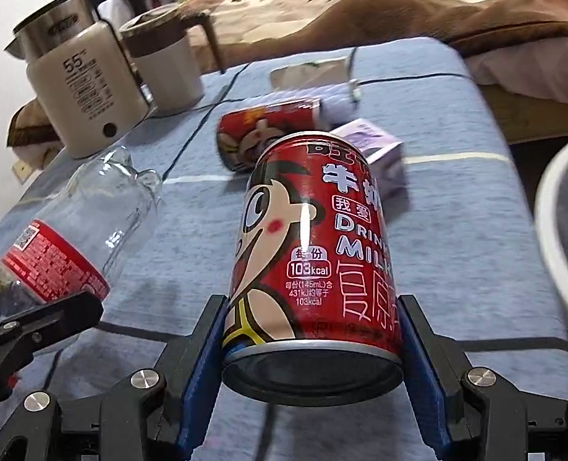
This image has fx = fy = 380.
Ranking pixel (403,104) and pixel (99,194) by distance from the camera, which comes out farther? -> pixel (403,104)
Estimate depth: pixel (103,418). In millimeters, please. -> 66 mm
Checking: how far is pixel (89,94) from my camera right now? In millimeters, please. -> 435 mm
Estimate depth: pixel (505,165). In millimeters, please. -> 246 mm
